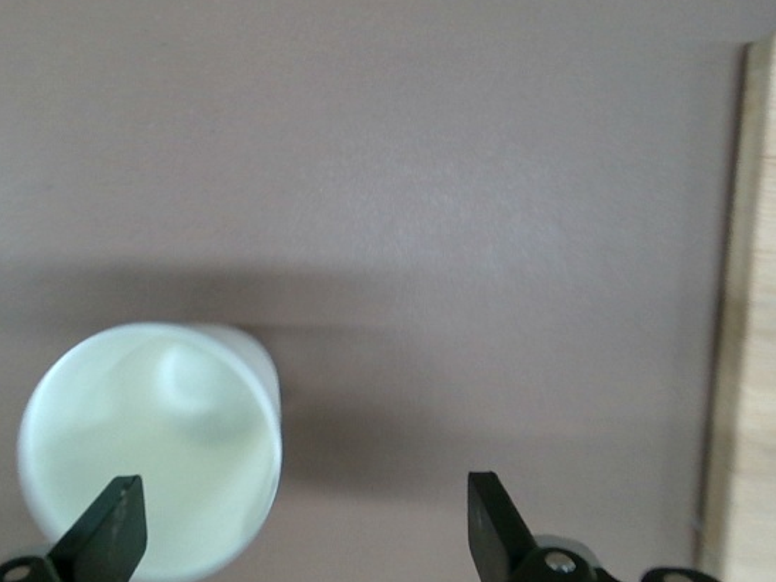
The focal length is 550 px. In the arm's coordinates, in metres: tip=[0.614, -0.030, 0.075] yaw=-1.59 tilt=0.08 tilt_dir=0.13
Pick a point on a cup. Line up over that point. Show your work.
Cup: at (170, 403)
Going straight down, the gripper lands at: (318, 413)
Gap right in the image: about -0.063 m
Gap up in the image: about 0.006 m
Image right, in the arm's axes = (cos(yaw), sin(yaw)) = (cos(-1.59), sin(-1.59)) = (-0.019, -1.000)
Image up, in the arm's axes = (-sin(yaw), cos(yaw)) = (1.000, -0.019)
Move = gap right * image right + gap up * image up = -0.063 * (-0.019, -1.000) + 0.006 * (1.000, -0.019) = (0.007, 0.063) m
New position = tip + move = (0.614, -0.030) + (0.007, 0.063) = (0.621, 0.033) m
Length of the move = sqrt(0.007^2 + 0.063^2) = 0.063 m
Lined up to begin with (within 0.02 m)? 0.063 >= 0.02, so no
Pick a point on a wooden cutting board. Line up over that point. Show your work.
Wooden cutting board: at (746, 535)
Going straight down, the gripper lands at: (318, 413)
Gap right in the image: about 0.178 m
Gap up in the image: about -0.051 m
Image right, in the arm's axes = (cos(yaw), sin(yaw)) = (cos(-1.59), sin(-1.59)) = (-0.019, -1.000)
Image up, in the arm's axes = (-sin(yaw), cos(yaw)) = (1.000, -0.019)
Move = gap right * image right + gap up * image up = 0.178 * (-0.019, -1.000) + (-0.051) * (1.000, -0.019) = (-0.054, -0.177) m
New position = tip + move = (0.614, -0.030) + (-0.054, -0.177) = (0.560, -0.207) m
Length of the move = sqrt((-0.054)^2 + (-0.177)^2) = 0.185 m
Lined up to begin with (within 0.02 m)? 0.185 >= 0.02, so no
